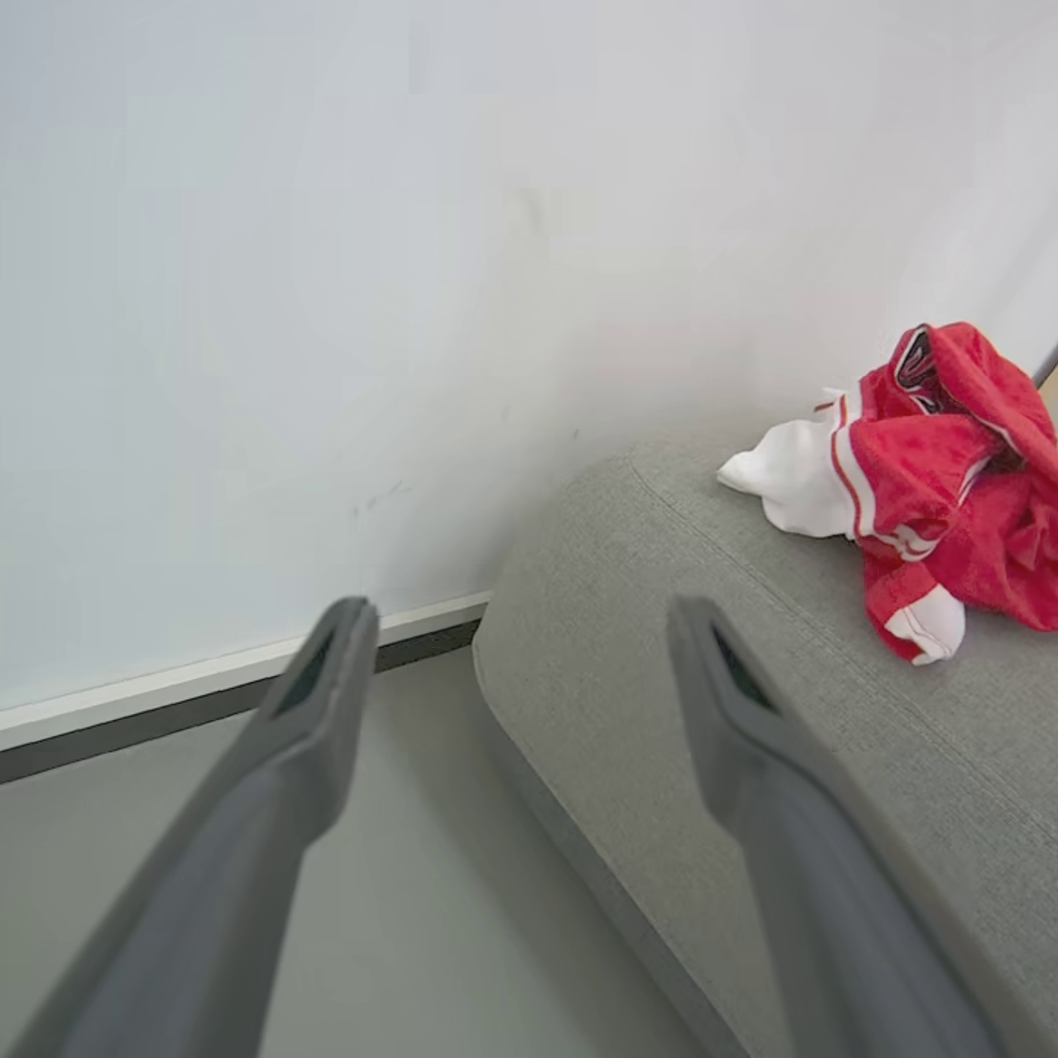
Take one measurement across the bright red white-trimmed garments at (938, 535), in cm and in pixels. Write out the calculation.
Physical size ≈ 12.5 cm
Opposite edges: (864, 595), (1057, 441)
Size in pixels = sqrt((1057 - 864)^2 + (595 - 441)^2) = 247 px
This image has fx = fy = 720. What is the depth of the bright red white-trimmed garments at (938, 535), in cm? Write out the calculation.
Depth = focal length * physical size / size in pixels = 720 * 12.5 / 247 = 36.4 cm
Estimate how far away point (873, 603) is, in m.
0.373
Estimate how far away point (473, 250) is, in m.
0.461
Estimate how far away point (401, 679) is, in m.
0.699
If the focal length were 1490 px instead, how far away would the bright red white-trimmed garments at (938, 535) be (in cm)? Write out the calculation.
Depth = focal length * physical size / size in pixels = 1490 * 12.5 / 247 = 75.4 cm
